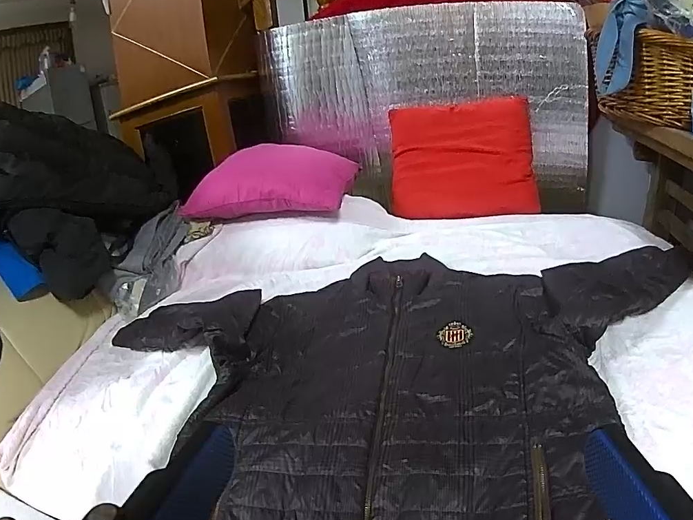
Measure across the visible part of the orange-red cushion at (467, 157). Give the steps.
Physical size: about 38.8 cm
Edge pixels: (392, 162), (531, 154)
Apparent size = sqrt((531 - 392)^2 + (162 - 154)^2) = 139 px
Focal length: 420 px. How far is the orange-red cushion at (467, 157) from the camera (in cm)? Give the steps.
Distance = focal length * physical size / apparent size = 420 * 38.8 / 139 = 117.2 cm
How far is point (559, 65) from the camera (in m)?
1.027
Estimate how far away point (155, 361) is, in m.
0.625
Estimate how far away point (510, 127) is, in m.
1.096
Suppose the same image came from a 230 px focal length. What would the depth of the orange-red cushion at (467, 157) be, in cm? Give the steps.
Distance = focal length * physical size / apparent size = 230 * 38.8 / 139 = 64.2 cm
